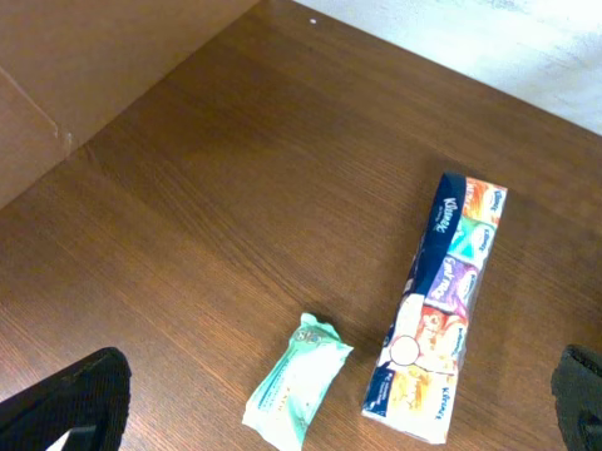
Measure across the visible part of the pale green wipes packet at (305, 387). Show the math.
Real span ≈ 5.5 cm
Edges: (274, 370), (323, 397)
Apparent span = √((323 - 274)² + (397 - 370)²) = 56 px
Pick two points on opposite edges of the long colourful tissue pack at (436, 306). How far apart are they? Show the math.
Real span ≈ 6.6 cm
Edges: (402, 297), (471, 316)
Apparent span = √((471 - 402)² + (316 - 297)²) = 72 px
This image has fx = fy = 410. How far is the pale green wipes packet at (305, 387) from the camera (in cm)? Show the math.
Depth = focal length · real span / apparent span = 410 · 5.5 / 56 = 40.3 cm
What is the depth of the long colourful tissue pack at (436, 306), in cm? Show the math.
Depth = focal length · real span / apparent span = 410 · 6.6 / 72 = 37.6 cm
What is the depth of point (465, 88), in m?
0.596
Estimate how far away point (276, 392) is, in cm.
37.2
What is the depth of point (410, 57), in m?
0.629
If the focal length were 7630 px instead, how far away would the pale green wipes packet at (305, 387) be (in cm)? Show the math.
Depth = focal length · real span / apparent span = 7630 · 5.5 / 56 = 749.4 cm
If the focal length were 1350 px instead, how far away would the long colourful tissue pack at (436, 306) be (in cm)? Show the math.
Depth = focal length · real span / apparent span = 1350 · 6.6 / 72 = 123.8 cm
